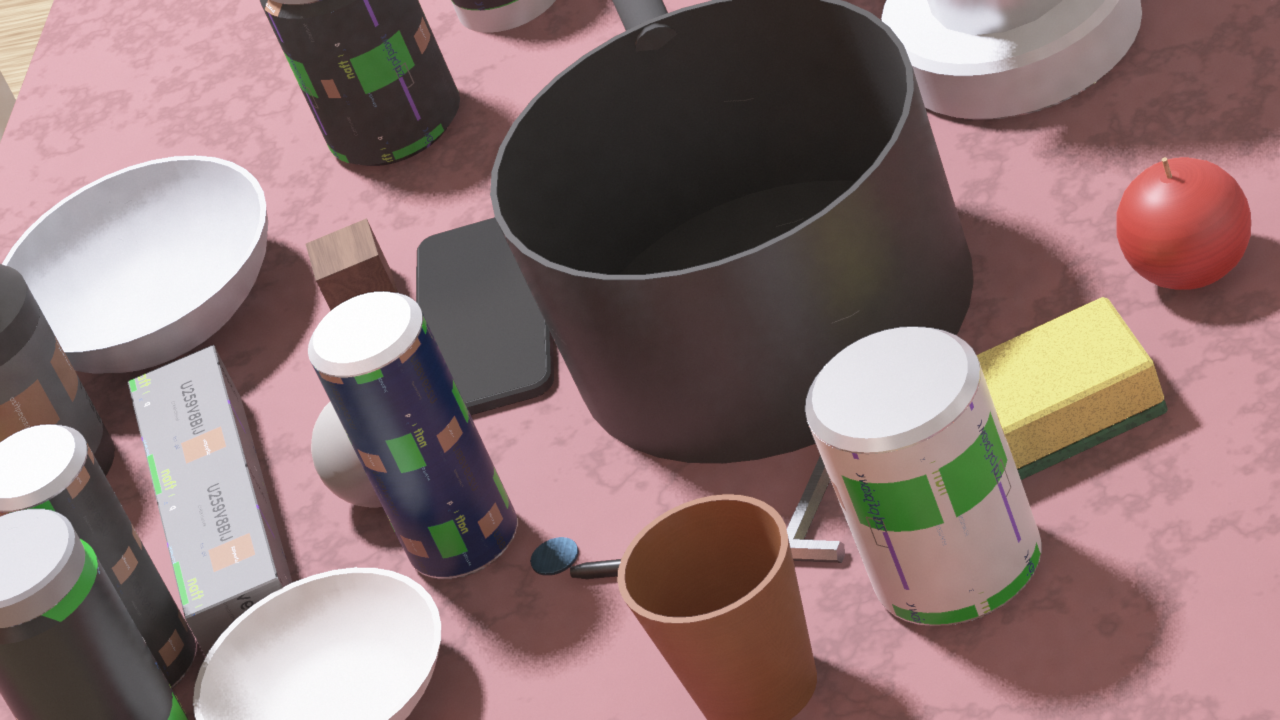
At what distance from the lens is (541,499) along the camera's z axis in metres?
1.769

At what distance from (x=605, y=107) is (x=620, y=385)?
161 mm

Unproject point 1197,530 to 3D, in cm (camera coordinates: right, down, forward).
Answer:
(23.3, 7.1, 161.9)

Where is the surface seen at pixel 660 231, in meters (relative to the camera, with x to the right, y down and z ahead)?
(0.010, -0.062, 1.879)

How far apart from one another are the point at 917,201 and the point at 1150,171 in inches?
4.13

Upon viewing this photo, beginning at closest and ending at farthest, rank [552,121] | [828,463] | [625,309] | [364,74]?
1. [828,463]
2. [625,309]
3. [552,121]
4. [364,74]

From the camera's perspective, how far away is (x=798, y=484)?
67.74 inches

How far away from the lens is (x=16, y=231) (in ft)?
6.799

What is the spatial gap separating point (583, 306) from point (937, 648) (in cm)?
22.7

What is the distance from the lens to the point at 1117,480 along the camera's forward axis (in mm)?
1657

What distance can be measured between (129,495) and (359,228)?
175mm

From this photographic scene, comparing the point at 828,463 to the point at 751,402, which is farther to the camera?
the point at 751,402

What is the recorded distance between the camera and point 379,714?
1689mm

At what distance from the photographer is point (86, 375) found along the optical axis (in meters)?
1.954

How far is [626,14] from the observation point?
183.3 cm

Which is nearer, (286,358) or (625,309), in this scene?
(625,309)

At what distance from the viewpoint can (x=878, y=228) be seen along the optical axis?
5.557ft

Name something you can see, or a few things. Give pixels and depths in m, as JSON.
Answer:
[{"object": "pot", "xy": [718, 181], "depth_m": 1.877}, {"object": "phone", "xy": [483, 316], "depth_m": 1.872}]
